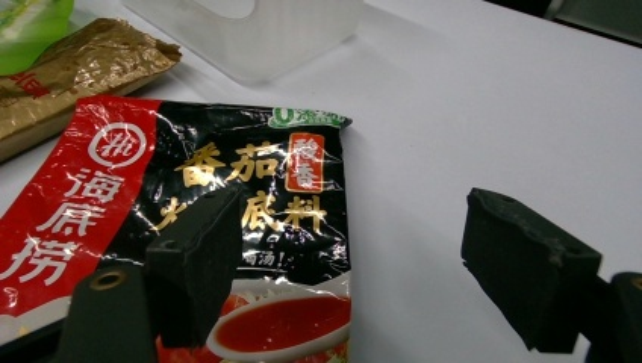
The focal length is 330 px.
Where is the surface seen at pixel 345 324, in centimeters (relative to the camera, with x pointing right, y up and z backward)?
(0.9, -5.0, -11.5)

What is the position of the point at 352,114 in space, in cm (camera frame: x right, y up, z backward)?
(2.1, 4.6, -22.6)

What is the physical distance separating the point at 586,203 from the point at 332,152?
0.476ft

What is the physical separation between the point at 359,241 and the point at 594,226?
124 millimetres

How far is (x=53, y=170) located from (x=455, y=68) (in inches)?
10.71

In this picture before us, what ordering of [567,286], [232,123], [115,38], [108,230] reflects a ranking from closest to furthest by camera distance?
1. [567,286]
2. [108,230]
3. [232,123]
4. [115,38]

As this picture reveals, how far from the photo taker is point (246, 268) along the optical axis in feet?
0.427

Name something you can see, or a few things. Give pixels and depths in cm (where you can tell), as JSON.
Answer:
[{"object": "gold-brown packet", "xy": [67, 68], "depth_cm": 20.5}, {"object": "red-and-black soup-base packet", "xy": [229, 168], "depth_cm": 15.2}, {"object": "clear plastic container", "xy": [250, 31]}]

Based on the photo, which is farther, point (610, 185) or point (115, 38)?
point (115, 38)

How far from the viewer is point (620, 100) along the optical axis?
0.791 feet

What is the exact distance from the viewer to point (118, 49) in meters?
0.222

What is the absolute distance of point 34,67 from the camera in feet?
0.661

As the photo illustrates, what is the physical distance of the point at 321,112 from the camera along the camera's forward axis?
177 millimetres

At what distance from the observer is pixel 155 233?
0.140 meters

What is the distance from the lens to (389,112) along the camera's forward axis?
0.228 meters

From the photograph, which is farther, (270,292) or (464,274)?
(464,274)

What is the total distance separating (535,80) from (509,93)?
32 millimetres

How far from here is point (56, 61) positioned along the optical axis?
208 mm
